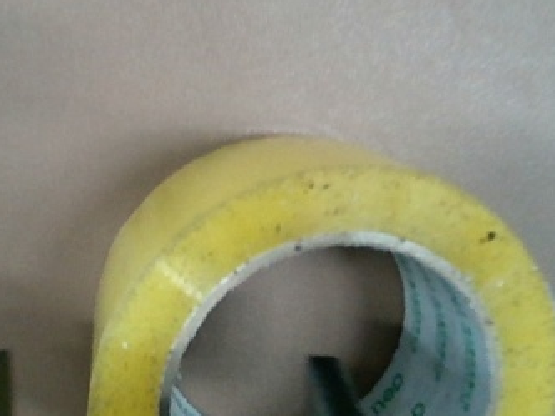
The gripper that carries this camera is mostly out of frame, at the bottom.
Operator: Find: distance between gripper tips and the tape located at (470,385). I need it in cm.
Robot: Estimated at 7.7 cm.
